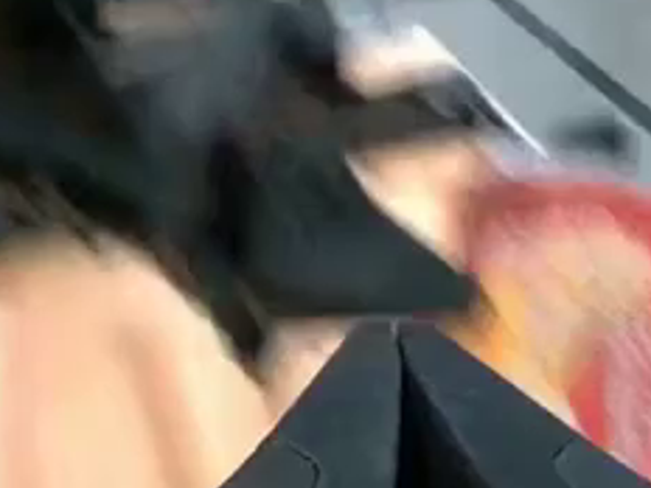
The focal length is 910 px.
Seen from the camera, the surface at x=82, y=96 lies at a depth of 29.9 cm.
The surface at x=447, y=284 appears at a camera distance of 28.4 cm.
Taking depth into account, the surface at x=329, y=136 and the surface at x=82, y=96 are 8.3 cm apart.
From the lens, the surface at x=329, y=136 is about 29.6 cm away.
